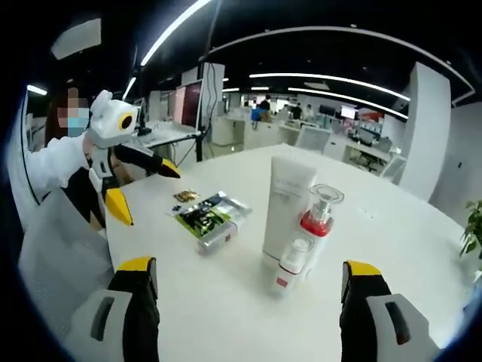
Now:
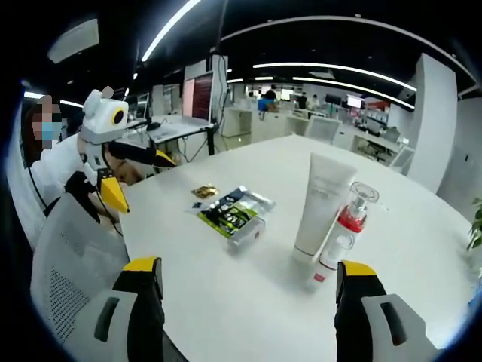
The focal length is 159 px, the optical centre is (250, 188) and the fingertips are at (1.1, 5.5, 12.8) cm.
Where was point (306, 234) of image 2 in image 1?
[272, 238]
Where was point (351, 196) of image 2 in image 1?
[312, 198]
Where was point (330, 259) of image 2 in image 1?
[290, 263]
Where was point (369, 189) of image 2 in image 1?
[332, 191]
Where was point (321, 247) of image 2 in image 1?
[283, 251]
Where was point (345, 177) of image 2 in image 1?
[305, 179]
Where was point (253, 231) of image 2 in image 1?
[223, 233]
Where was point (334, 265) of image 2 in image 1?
[294, 268]
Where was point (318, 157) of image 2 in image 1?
[280, 159]
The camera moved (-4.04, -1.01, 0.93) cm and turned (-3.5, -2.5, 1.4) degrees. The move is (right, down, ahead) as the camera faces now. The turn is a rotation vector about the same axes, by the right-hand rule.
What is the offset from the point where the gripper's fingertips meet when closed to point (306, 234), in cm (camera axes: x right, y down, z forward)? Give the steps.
In image 1: (272, 238)
Lens distortion: too large to triangulate
Depth by eye ≈ 22.2 cm
Right of the camera ≈ 8.5 cm
Down from the camera ≈ 7.0 cm
From the fingertips = (right, down, depth) - fingertips = (8.5, 7.0, 22.2) - (1.1, 5.5, 12.8) = (7.4, 1.5, 9.4) cm
Would closing now pinch that exact spot? no
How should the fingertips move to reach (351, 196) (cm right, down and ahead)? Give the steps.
In image 1: (312, 198)
Lens distortion: too large to triangulate
Depth by eye ≈ 16.5 cm
Right of the camera ≈ 12.2 cm
Down from the camera ≈ 1.0 cm
From the fingertips = (right, down, depth) - fingertips = (12.2, 1.0, 16.5) - (1.1, 5.5, 12.8) = (11.1, -4.5, 3.7) cm
Would closing now pinch that exact spot? no
